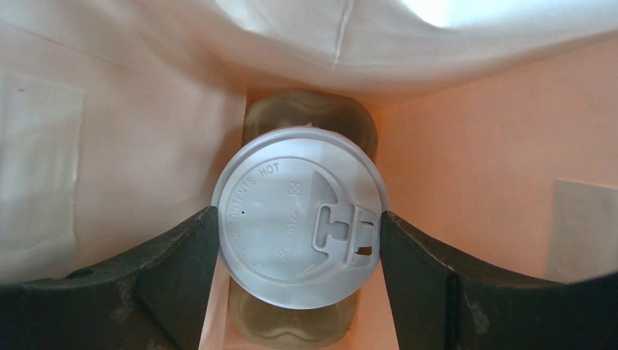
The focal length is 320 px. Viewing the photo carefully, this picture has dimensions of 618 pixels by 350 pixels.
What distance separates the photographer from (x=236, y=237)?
0.14 metres

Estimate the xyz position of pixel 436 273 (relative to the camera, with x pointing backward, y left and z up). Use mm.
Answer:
(-84, -35, -25)

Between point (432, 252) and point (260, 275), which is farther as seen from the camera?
point (260, 275)

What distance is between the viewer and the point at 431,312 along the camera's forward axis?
0.09m

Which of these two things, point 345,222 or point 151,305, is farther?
point 345,222

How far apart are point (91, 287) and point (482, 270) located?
0.282ft

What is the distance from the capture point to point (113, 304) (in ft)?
0.21

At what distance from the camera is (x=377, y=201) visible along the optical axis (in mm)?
141

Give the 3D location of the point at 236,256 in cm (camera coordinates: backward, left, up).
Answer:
(-14.5, 3.2, -3.5)

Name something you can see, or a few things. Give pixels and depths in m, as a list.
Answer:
- takeout coffee [288,200]: 0.144 m

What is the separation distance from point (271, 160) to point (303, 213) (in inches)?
1.10

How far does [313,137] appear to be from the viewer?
14.4cm

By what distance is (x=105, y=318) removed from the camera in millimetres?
62

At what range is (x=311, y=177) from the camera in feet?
0.47

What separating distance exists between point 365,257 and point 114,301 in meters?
0.10

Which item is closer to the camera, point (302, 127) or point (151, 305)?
point (151, 305)

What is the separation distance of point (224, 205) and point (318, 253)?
0.05 meters

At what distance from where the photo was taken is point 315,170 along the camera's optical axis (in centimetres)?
14.3
